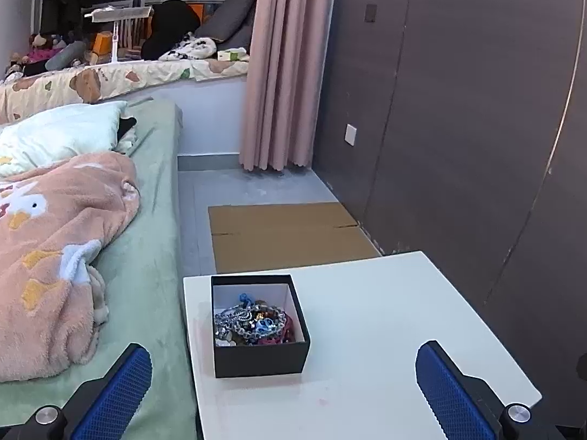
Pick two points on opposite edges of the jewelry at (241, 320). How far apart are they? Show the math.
Physical span ≈ 9.7 cm
Opposite edges: (214, 320), (289, 320)
Apparent span = 289 − 214 = 75 px
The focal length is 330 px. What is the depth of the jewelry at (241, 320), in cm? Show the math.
Distance from the camera = focal length × physical span ÷ apparent span = 330 × 9.7 ÷ 75 = 42.7 cm
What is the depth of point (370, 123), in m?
1.38
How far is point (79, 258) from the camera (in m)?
0.41
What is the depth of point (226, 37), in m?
1.67
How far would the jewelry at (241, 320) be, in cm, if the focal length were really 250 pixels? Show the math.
Distance from the camera = focal length × physical span ÷ apparent span = 250 × 9.7 ÷ 75 = 32.3 cm
